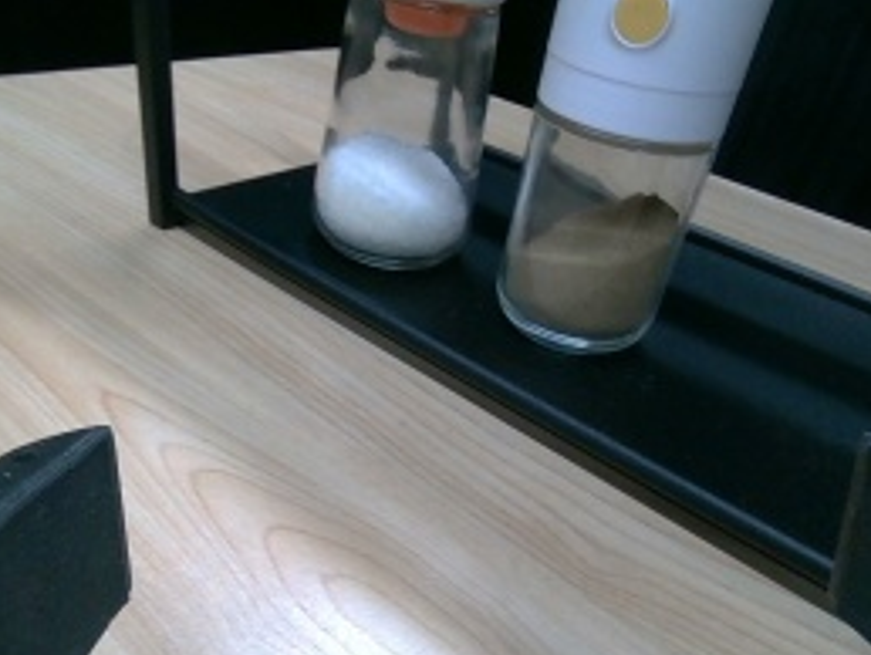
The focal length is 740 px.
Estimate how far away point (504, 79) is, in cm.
140.0
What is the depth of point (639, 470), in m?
0.217
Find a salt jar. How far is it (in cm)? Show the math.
Pixel: (393, 190)
Edge pixels: (333, 114), (479, 139)
Size in pixels = √((479 - 333)² + (139 - 114)²) = 148 px
True size ≈ 5.6 cm
Distance from the camera = focal length · true size / size in pixels = 740 · 5.6 / 148 = 28.0 cm
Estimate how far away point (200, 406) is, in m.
0.228
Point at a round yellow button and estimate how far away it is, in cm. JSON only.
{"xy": [632, 35], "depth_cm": 19.8}
